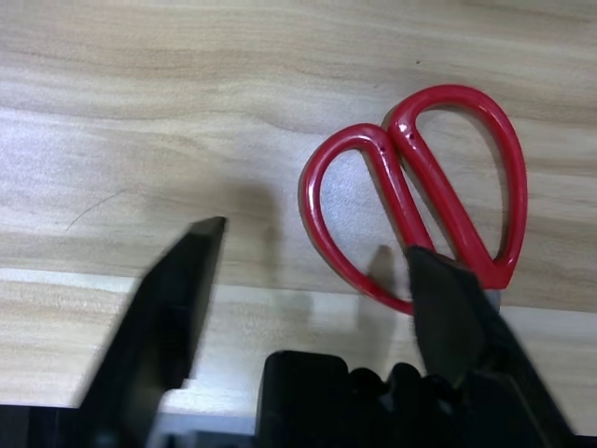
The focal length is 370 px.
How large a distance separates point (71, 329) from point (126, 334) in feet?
0.289

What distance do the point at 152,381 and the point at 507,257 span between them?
0.129 m

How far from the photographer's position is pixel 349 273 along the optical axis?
0.136 meters

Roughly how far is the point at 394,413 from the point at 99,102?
145 mm

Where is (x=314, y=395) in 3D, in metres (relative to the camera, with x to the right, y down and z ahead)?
(0.004, 0.031, 0.067)

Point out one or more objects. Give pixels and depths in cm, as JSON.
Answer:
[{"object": "wooden table", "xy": [140, 113], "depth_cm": 14.1}]

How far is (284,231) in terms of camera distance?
0.141 meters

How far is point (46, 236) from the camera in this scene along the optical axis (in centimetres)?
14.2

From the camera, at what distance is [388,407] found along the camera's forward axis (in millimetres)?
68

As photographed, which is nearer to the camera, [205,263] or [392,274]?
[205,263]

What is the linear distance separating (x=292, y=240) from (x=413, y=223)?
0.046 m

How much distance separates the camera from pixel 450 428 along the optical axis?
0.067 metres

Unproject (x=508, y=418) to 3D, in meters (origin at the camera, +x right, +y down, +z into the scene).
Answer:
(0.041, 0.037, 0.070)

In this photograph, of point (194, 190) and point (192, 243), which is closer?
point (192, 243)

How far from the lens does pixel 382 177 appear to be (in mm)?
137

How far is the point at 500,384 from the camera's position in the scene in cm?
7.5

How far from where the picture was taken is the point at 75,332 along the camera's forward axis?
0.465ft

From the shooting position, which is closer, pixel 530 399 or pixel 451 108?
pixel 530 399
